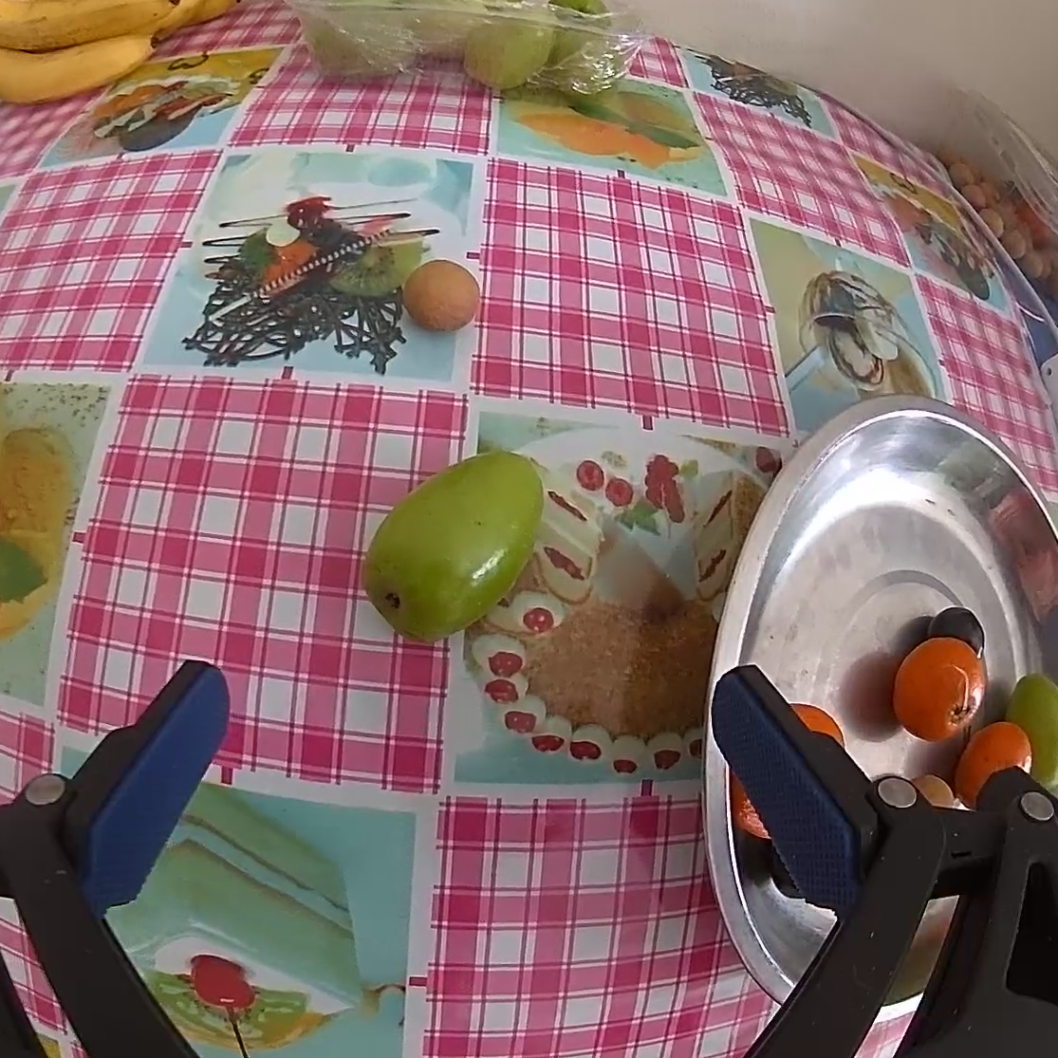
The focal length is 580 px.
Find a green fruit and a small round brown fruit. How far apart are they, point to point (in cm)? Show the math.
Green fruit: at (453, 547), depth: about 14.1 cm
Small round brown fruit: at (442, 295), depth: about 18.3 cm
Gap in the image plane: about 7.8 cm
Depth gap = 18.3 - 14.1 = 4.2 cm
Straight-line distance = sqrt(gap in the image plane^2 + depth gap^2) = sqrt(7.8^2 + 4.2^2) = 8.9 cm
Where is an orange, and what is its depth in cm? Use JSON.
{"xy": [937, 685], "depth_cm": 14.0}
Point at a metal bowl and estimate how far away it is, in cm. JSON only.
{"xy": [900, 513], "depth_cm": 19.0}
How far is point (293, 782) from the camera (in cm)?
14.6
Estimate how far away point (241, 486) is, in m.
0.17
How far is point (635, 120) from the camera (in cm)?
25.6
